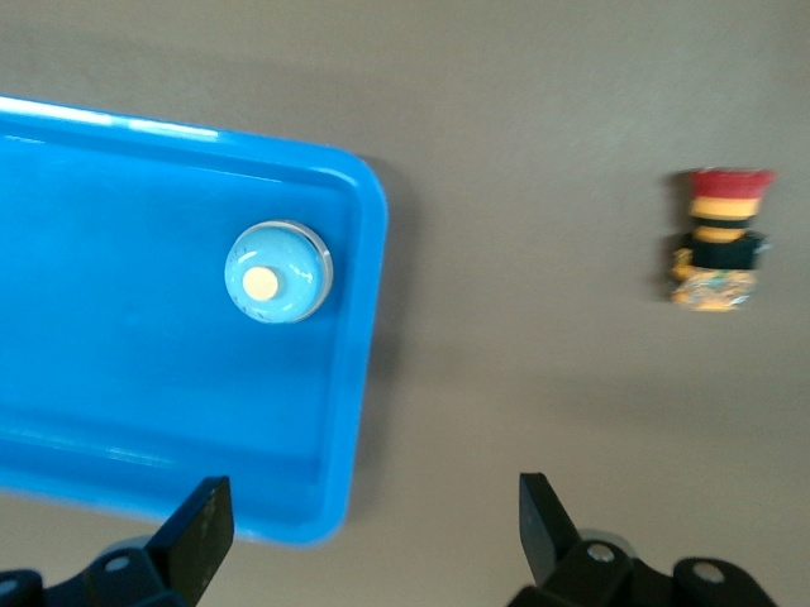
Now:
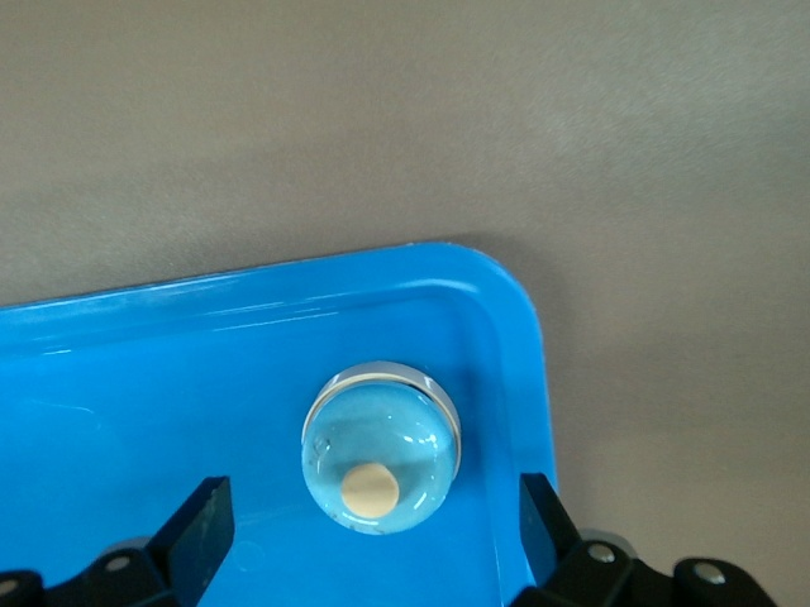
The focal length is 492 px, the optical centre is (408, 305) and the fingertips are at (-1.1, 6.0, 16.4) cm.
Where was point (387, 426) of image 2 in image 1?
[285, 255]
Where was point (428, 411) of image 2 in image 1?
[313, 258]
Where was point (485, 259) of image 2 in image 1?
[366, 170]
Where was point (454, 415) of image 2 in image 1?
[330, 269]
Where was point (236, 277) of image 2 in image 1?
[218, 132]
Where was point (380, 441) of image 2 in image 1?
[277, 260]
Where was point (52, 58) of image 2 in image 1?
out of view
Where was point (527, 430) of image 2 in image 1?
[360, 297]
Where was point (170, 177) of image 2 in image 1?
[193, 58]
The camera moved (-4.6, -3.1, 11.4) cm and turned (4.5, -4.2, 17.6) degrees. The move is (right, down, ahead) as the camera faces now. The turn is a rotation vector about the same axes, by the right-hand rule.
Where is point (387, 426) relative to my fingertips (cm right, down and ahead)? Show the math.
In image 1: (285, 255)
Lens distortion: small
Corrected for the turn = (285, 255) rotated by (-4.5, 4.2, -17.6) degrees = (319, 327)
Parallax in y = 327 - 426 = -99 px
Pixels from centre = 327 - 305 = 22 px
Depth = (focal length × move down - pixels from centre × move ahead) / parallax = (492 × (-3.1) - 22 × 11.4) / (-99) = (-1525.2 - 250.8) / (-99) = -1776 / (-99) = 17.9 cm
Right of the camera = (x - centre x) × depth / focal length = (387 - 408) × 17.9 / 492 = -0.8 cm
Down from the camera = (y - centre y) × depth / focal length = (426 - 305) × 17.9 / 492 = 4.4 cm
From the fingertips = (right, down, depth) - fingertips = (-0.8, 4.4, 17.9) - (-1.1, 6.0, 16.4) = (0.3, -1.6, 1.5) cm
Would the fingertips close on that exact spot? no
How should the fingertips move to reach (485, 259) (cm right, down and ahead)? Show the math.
In image 1: (366, 170)
Lens distortion: small
Corrected for the turn = (366, 170) rotated by (-4.5, 4.2, -17.6) degrees = (370, 224)
Parallax in x = 370 - 485 = -115 px
Pixels from centre = 370 - 408 = -38 px
Depth = (focal length × move right - pixels from centre × move ahead) / parallax = (492 × (-4.6) - (-38) × 11.4) / (-115) = (-2263.2 - (-433.2)) / (-115) = -1830 / (-115) = 15.9 cm
Right of the camera = (x - centre x) × depth / focal length = (485 - 408) × 15.9 / 492 = 2.5 cm
Down from the camera = (y - centre y) × depth / focal length = (259 - 305) × 15.9 / 492 = -1.5 cm
From the fingertips = (right, down, depth) - fingertips = (2.5, -1.5, 15.9) - (-1.1, 6.0, 16.4) = (3.6, -7.5, -0.5) cm
Would the fingertips close on that exact spot? no
